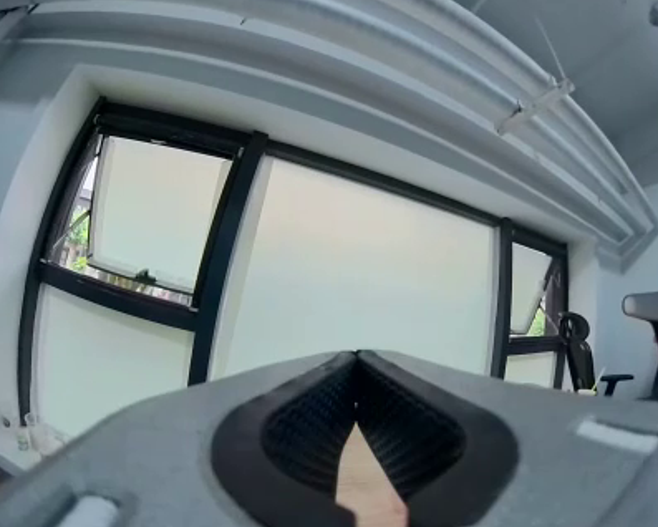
The distance between the lens and the spot at pixel [574, 317] is 100 centimeters.
The vector from the spot at pixel [585, 282] to the spot at pixel [261, 262] has a length of 245 centimeters.
The distance from the camera to the spot at pixel [338, 193] is 128 centimeters.
The depth of the spot at pixel [261, 262] is 117 centimeters.
The spot at pixel [416, 317] has a depth from the camera of 133 centimeters.
